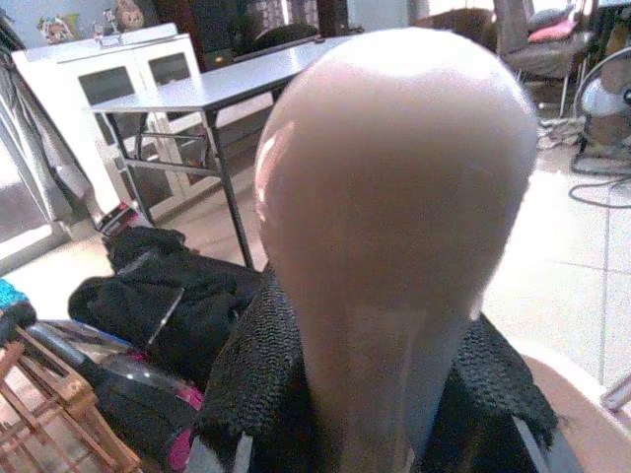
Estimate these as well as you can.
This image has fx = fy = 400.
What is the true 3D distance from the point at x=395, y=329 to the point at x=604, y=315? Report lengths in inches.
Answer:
Approx. 50.1 inches.
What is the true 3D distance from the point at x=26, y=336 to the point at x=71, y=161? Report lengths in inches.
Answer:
Approx. 51.6 inches.
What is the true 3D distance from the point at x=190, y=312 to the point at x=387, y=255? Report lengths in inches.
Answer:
Approx. 35.8 inches.
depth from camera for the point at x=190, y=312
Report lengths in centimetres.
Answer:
Approx. 90.1 centimetres.
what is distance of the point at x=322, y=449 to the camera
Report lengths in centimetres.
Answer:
Approx. 6.9 centimetres.
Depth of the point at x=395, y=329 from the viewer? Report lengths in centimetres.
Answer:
Approx. 6.5 centimetres.
